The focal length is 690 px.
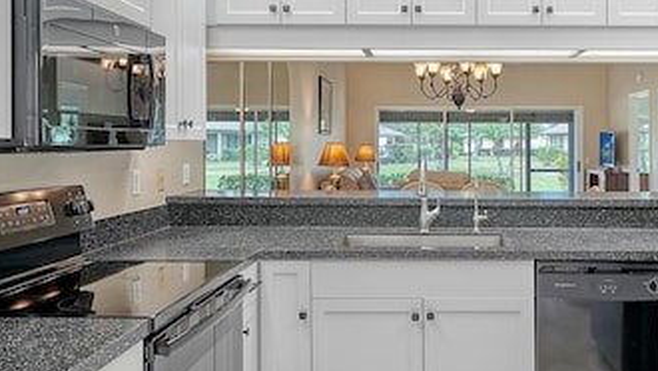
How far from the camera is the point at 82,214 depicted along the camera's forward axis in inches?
95.4

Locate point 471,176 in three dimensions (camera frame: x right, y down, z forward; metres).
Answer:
(1.99, -0.12, 9.45)

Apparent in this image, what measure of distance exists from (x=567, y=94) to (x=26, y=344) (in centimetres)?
888

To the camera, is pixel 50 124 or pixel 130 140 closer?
pixel 50 124

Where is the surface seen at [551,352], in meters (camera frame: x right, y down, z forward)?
(0.84, 0.63, 2.54)

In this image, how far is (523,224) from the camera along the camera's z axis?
3.15 metres

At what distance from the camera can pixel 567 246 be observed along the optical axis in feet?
8.58

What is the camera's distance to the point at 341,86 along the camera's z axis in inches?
365

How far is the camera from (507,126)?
948cm

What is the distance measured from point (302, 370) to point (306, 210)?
0.83 m

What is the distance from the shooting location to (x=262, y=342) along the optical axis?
8.85ft

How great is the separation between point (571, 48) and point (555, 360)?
138 centimetres

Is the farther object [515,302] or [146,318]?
[515,302]

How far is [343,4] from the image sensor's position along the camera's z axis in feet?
10.1

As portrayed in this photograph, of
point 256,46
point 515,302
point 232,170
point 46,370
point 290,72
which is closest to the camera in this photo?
point 46,370

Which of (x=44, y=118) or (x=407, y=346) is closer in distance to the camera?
(x=44, y=118)

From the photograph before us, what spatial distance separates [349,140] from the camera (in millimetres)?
9641

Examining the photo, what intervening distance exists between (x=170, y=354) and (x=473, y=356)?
1273 mm

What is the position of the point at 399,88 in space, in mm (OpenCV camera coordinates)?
(997, -1346, 9523)

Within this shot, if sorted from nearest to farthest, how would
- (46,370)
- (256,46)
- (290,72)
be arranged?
(46,370)
(256,46)
(290,72)

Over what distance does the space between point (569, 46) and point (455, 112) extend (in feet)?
21.6

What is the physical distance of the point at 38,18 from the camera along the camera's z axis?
1698 millimetres

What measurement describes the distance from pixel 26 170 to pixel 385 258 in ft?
4.02
